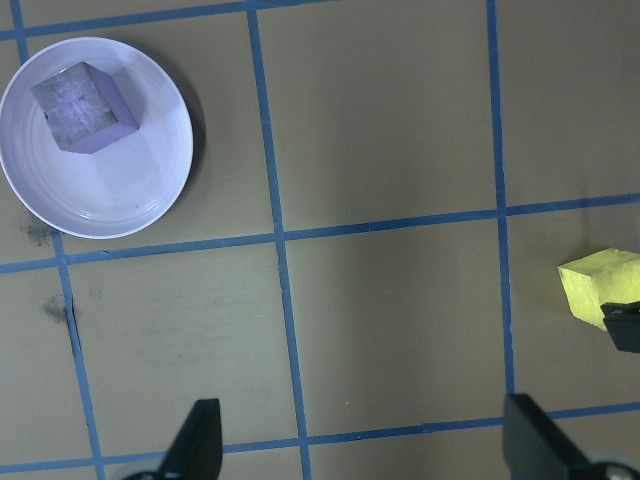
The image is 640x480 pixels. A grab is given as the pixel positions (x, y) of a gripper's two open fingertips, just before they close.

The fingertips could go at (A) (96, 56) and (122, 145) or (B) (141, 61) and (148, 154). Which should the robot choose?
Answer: A

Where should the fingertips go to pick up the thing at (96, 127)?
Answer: [[92, 62], [98, 154]]

